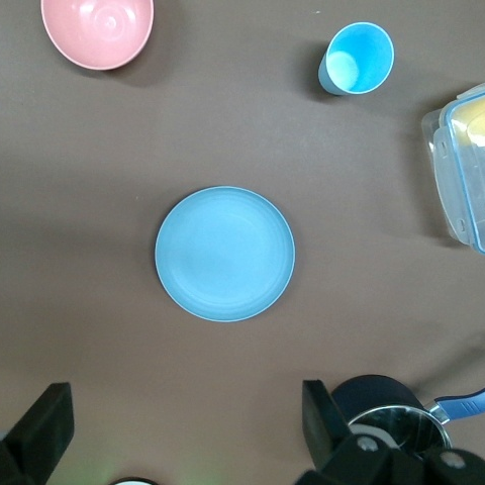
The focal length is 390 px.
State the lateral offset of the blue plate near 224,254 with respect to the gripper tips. Right by 30 mm
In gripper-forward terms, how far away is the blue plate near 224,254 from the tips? Approx. 419 mm
